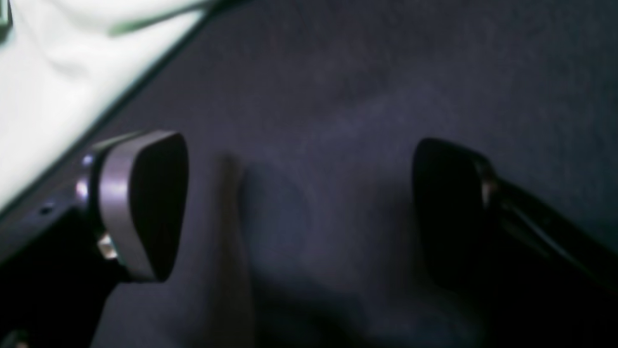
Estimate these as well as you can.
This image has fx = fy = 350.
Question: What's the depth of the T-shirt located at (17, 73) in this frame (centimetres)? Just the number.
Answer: 19.7

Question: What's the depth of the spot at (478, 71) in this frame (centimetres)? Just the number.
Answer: 11.1

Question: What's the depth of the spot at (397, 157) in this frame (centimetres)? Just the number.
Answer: 12.0

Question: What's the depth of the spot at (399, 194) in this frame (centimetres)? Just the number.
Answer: 12.0

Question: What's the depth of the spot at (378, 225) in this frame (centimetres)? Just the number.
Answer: 12.2

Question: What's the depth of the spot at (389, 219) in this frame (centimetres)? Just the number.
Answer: 12.1

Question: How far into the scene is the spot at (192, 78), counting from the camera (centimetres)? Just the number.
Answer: 15.3

